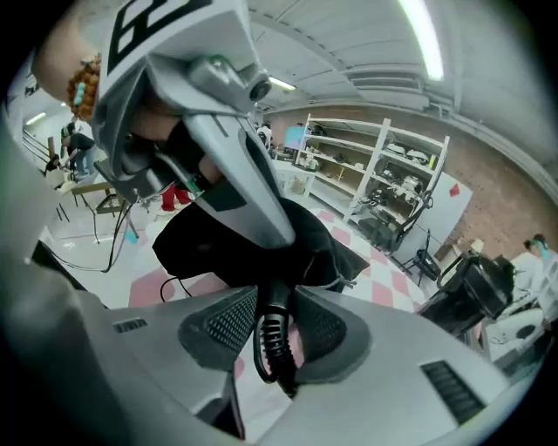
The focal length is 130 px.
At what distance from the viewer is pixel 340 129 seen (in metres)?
2.658

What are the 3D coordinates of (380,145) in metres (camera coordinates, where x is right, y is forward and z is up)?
(1.657, 1.630, 1.228)

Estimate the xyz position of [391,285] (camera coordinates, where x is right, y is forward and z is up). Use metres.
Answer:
(0.283, 0.250, -0.159)

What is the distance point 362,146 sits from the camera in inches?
75.95

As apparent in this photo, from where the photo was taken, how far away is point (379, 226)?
127.2 cm

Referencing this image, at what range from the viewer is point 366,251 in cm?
35.3

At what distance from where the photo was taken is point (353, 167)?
6.982 ft

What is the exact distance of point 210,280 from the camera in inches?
7.46

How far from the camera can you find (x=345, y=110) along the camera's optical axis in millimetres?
2478

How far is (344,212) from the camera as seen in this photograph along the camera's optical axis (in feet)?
7.987

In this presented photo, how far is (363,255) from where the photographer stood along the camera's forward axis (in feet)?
1.087

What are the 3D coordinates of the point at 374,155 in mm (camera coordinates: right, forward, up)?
(1590, 1747, 1095)

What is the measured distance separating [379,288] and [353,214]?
8.283 feet
